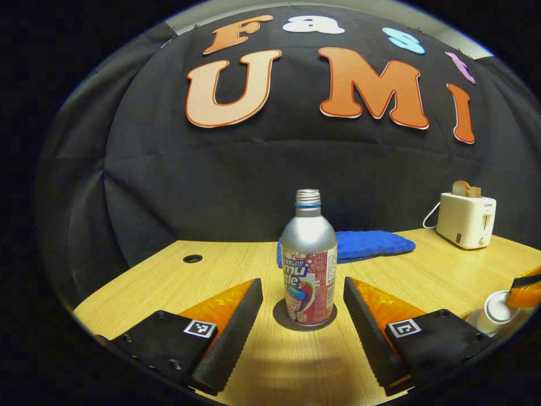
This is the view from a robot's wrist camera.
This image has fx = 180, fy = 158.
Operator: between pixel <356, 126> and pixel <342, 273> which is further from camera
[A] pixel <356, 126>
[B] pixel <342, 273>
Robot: [A] pixel <356, 126>
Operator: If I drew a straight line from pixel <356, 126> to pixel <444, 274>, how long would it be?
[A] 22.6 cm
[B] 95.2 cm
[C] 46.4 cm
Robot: [C] 46.4 cm
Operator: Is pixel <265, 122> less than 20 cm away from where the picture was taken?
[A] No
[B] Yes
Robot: [A] No
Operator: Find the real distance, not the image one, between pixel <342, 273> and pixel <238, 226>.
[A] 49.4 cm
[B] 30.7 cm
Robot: [B] 30.7 cm
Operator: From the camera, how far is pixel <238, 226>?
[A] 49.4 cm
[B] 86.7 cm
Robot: [A] 49.4 cm
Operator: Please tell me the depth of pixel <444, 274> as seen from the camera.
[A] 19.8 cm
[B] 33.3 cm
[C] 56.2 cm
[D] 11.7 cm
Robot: [A] 19.8 cm
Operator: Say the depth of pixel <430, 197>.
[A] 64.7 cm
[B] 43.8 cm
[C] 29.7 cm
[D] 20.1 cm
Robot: [B] 43.8 cm
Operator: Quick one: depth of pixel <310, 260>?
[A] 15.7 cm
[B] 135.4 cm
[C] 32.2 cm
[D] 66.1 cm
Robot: [A] 15.7 cm
